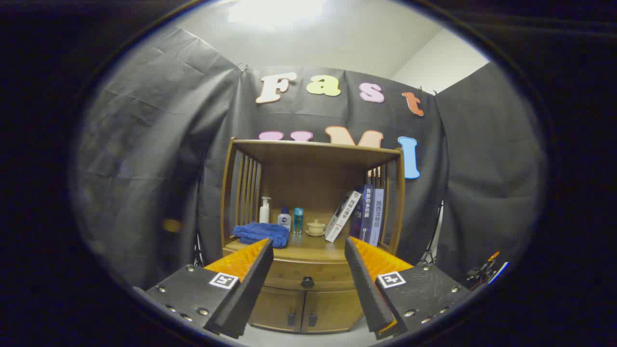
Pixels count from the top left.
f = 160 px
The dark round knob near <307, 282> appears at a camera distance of 372 mm.
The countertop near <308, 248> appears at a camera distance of 501 mm.
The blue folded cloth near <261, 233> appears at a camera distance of 470 mm.
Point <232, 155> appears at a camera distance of 461 mm.
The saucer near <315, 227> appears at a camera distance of 639 mm.
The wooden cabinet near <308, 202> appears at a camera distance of 763 mm.
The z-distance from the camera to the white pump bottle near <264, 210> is 669 mm.
